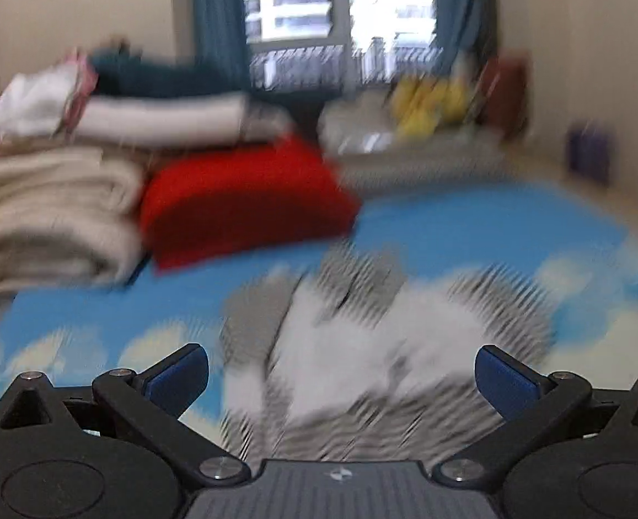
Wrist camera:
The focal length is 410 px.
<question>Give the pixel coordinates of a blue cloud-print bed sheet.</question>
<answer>(494,222)</answer>
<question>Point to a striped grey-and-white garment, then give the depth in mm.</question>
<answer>(373,349), 733 millimetres</answer>
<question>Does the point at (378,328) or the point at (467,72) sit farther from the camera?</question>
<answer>The point at (467,72)</answer>
